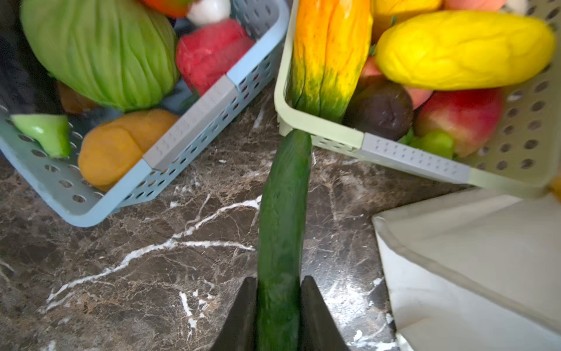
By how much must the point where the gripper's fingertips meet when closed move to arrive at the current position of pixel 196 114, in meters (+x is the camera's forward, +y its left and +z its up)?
(0.043, 0.057, 0.090)

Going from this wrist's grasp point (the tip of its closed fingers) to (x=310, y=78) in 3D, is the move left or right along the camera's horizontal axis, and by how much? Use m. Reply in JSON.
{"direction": "right", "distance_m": 0.023}

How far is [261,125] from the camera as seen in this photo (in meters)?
0.222

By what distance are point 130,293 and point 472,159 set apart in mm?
372

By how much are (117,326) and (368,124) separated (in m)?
0.322

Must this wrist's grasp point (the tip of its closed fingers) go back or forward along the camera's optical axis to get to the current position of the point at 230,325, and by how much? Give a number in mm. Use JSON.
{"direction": "back", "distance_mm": 30}

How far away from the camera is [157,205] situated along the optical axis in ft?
0.712

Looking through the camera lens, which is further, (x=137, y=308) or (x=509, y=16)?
(x=137, y=308)

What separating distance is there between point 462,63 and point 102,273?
0.374m

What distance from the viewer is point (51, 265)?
0.699ft

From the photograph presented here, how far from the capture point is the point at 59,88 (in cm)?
17.5

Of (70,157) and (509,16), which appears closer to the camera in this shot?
(509,16)

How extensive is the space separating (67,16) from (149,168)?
10.4 centimetres

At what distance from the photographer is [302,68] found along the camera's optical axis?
0.439 ft

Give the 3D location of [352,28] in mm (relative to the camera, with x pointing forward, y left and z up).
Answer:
(121, -46, 85)

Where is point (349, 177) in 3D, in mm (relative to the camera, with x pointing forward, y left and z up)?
(222, -81, -2)

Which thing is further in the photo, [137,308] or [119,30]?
[137,308]

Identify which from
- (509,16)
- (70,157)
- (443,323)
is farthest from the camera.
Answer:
(443,323)

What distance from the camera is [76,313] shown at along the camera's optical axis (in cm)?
21.2

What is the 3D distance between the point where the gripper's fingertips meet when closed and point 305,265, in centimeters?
13.3

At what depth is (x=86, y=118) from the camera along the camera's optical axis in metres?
0.210

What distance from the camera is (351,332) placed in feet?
0.702

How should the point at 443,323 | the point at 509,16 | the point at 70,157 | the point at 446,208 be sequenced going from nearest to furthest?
the point at 509,16
the point at 70,157
the point at 443,323
the point at 446,208

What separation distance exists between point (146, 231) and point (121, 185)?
0.104 meters

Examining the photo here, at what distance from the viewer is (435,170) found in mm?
144

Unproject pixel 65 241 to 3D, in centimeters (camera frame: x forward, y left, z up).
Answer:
(21.4, 23.3, -6.8)

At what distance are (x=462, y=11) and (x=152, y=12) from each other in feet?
0.754
